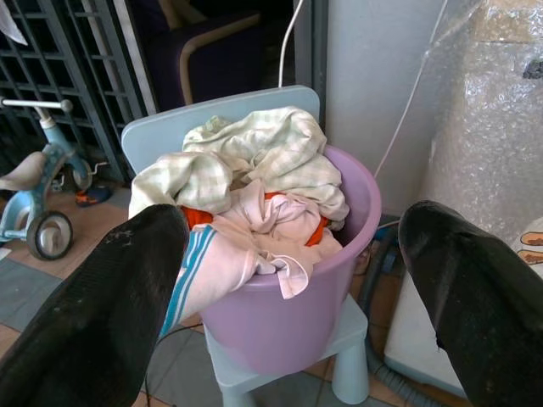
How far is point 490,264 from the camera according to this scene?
6.5cm

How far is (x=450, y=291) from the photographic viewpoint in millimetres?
76

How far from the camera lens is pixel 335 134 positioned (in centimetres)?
106.2

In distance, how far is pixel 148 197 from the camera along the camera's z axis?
0.427 metres

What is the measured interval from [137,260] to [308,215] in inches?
17.09

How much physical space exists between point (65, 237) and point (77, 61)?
2.057ft

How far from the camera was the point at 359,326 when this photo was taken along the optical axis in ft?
2.130

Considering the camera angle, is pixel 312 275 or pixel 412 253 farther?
pixel 312 275

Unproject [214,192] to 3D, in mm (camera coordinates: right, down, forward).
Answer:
(-79, -14, 453)

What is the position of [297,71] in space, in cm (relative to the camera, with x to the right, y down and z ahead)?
(6.6, -36.6, 95.2)

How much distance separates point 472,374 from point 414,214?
4.1cm

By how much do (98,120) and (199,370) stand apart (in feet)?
3.314

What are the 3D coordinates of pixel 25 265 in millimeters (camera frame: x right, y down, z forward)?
(-858, 217, 1174)

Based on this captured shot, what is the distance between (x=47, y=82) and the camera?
1359 mm

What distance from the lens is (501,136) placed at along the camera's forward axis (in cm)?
37.9

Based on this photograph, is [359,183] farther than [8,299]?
No

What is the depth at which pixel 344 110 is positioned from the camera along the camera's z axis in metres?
1.012

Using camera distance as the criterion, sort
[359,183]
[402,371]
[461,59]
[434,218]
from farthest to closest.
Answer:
[402,371] → [359,183] → [461,59] → [434,218]

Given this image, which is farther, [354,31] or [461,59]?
[354,31]

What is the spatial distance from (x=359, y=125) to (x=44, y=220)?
1065 mm

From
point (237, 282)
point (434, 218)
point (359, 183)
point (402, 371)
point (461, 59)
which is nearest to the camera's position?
point (434, 218)

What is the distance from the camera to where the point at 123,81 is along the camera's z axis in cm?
122.7

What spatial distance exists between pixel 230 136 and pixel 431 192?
325 mm
